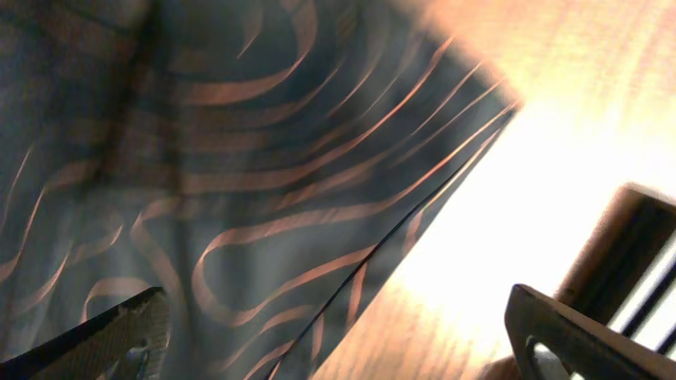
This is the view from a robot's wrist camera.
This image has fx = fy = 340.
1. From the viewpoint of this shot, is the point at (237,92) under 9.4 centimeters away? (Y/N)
N
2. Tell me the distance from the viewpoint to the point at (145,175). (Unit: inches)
5.2 inches
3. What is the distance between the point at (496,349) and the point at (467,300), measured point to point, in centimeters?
3.4 centimeters
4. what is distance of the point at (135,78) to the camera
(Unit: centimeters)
12.1 centimeters
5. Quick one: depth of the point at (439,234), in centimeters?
14.5 centimeters
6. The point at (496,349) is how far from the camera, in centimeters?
16.4 centimeters
